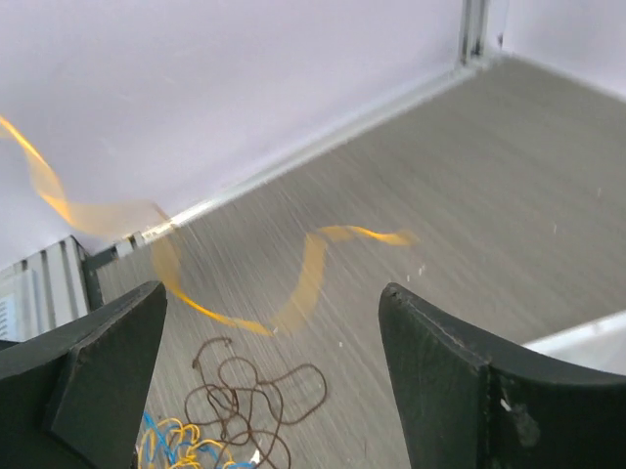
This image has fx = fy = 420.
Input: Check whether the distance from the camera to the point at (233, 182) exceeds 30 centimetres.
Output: yes
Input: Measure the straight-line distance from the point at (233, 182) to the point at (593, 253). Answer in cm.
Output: About 48.0 centimetres.
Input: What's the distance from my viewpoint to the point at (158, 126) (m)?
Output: About 0.564 metres.
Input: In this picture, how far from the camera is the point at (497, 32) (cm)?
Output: It's about 71.3 centimetres away.
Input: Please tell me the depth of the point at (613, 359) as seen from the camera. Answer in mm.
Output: The depth is 332 millimetres.
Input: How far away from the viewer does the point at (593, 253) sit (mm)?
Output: 436 millimetres, roughly.
